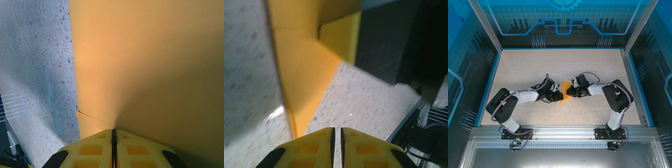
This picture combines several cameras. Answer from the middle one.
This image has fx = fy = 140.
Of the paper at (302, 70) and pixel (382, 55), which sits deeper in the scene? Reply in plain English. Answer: As for the paper at (302, 70) and pixel (382, 55), the farther away is the paper at (302, 70).
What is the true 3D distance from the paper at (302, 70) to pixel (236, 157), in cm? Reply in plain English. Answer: The paper at (302, 70) and pixel (236, 157) sit about 7.6 cm from each other.
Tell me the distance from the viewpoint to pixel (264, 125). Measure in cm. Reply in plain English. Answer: The camera sees pixel (264, 125) at a depth of 9.9 cm.
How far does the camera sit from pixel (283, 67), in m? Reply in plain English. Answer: From the viewpoint of this photo, pixel (283, 67) is 0.099 m away.
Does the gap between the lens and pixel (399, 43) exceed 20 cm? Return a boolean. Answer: False
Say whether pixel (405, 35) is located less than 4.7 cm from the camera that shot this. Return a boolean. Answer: False
